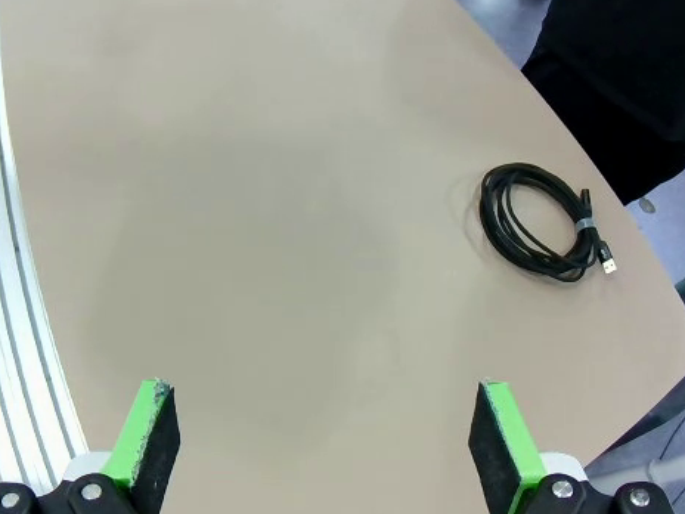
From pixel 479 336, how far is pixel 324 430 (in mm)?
160

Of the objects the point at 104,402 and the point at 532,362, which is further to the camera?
the point at 532,362

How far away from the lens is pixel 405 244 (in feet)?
1.580

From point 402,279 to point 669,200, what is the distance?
1.980 meters

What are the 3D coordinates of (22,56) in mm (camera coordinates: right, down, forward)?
(-363, -232, 502)

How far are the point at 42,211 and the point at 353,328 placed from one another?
11.65 inches

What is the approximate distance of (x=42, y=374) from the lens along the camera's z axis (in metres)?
0.493

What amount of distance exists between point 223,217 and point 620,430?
419 mm

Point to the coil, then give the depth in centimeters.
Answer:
(545, 222), 52.9 centimeters

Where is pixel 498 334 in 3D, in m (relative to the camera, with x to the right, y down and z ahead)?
(0.139, 0.069, 0.458)

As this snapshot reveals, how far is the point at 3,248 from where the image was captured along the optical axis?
54.7 cm

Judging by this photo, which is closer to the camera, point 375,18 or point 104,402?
point 104,402

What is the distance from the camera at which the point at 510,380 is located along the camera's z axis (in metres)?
0.440

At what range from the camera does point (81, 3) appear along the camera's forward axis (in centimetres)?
55.8

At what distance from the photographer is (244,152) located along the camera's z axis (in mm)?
494

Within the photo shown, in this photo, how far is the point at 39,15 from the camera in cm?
53.8

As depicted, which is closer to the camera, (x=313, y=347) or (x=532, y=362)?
(x=313, y=347)

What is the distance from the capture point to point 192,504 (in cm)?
34.7
